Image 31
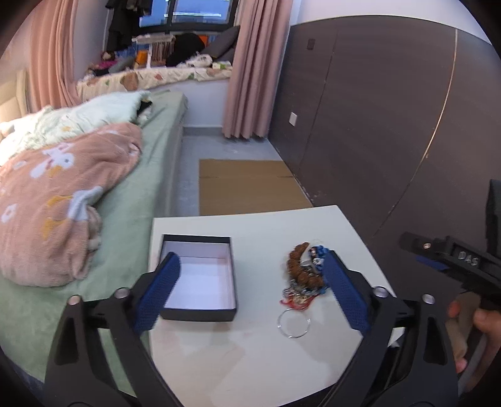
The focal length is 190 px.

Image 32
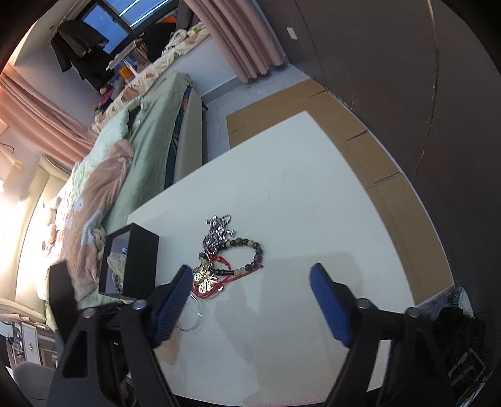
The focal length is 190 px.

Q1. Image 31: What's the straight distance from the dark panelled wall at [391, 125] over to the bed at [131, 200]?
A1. Best guess: 932mm.

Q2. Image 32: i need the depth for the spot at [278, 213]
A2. 223mm from the camera.

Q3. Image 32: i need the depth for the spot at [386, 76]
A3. Roughly 366mm.

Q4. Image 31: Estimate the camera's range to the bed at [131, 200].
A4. It's 390mm away.

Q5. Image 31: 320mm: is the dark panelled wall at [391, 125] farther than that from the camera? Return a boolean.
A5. true

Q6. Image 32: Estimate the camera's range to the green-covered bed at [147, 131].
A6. The camera is 662mm from the green-covered bed at [147, 131].

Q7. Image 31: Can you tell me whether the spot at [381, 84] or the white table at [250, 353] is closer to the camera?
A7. It looks like the white table at [250, 353] is nearer.

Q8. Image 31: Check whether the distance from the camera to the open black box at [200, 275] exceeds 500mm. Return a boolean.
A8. false

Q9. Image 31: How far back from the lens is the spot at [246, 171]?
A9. The spot at [246, 171] sits about 1384mm away.

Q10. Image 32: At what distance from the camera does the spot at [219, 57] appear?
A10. Depth: 1202mm.

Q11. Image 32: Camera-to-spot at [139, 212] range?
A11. Around 381mm.

